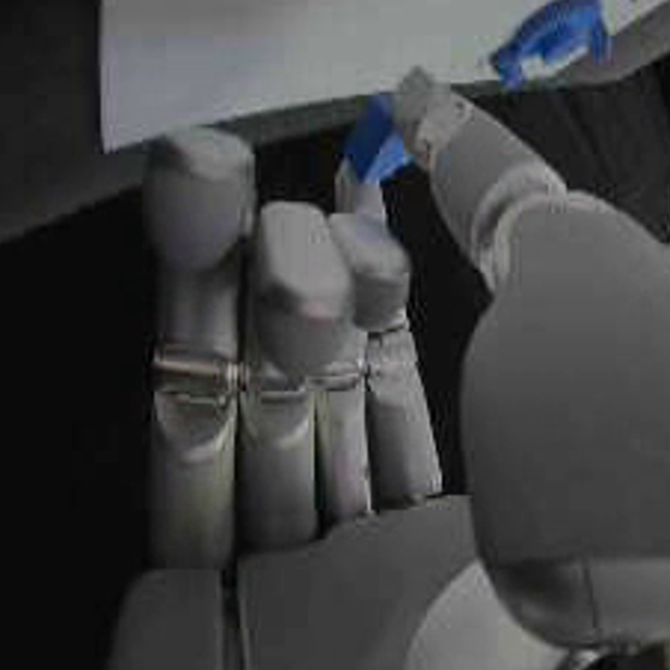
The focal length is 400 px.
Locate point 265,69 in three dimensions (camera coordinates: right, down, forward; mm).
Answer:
(-32, -83, 147)

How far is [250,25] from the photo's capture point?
11.6 cm

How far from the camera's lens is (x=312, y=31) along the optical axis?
134 millimetres

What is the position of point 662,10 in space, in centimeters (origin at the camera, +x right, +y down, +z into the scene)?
(30.0, -24.8, 23.4)

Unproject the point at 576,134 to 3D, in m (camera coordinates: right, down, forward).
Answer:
(0.782, -0.529, 1.070)

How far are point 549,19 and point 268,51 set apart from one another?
0.523ft

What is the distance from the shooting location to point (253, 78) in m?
0.149

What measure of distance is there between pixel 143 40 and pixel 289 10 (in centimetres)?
4.8

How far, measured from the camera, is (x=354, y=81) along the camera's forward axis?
189 mm

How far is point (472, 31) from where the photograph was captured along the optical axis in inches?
7.01

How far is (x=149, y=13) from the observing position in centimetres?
9.3

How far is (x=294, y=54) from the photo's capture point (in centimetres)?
14.4

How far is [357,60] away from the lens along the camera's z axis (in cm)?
17.0

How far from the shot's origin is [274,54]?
0.456 feet
